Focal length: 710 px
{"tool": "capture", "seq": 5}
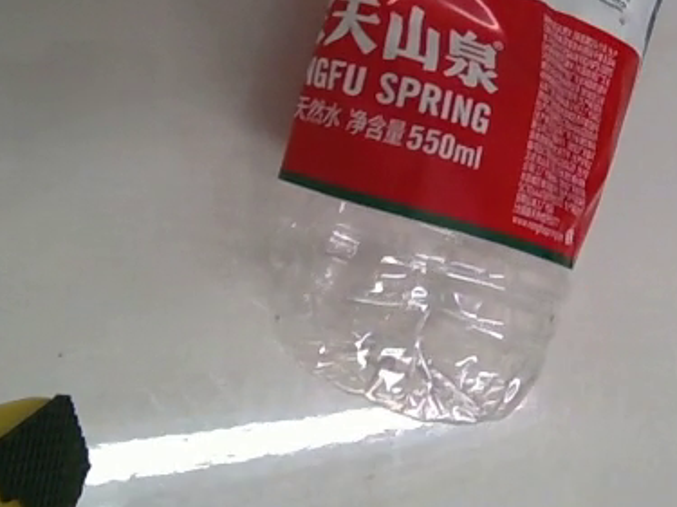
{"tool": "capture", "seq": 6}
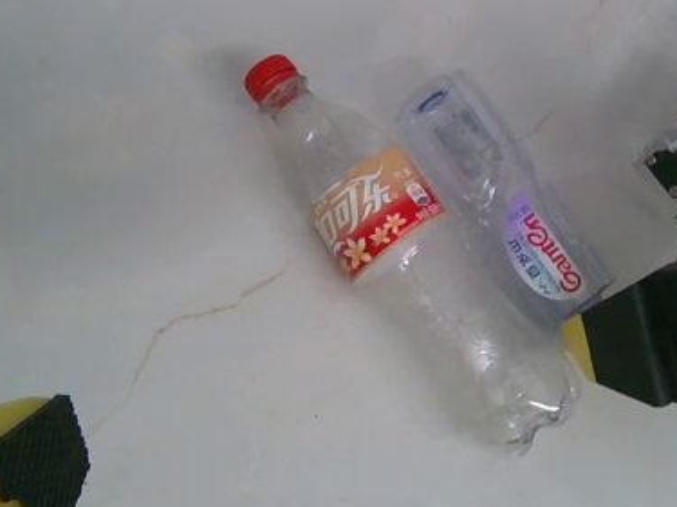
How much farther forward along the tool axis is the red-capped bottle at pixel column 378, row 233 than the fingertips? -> ~230 millimetres.
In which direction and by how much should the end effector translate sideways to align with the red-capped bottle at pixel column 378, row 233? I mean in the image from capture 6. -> Left by 20 millimetres.
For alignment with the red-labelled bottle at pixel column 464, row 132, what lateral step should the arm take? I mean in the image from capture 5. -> Right by 8 millimetres.
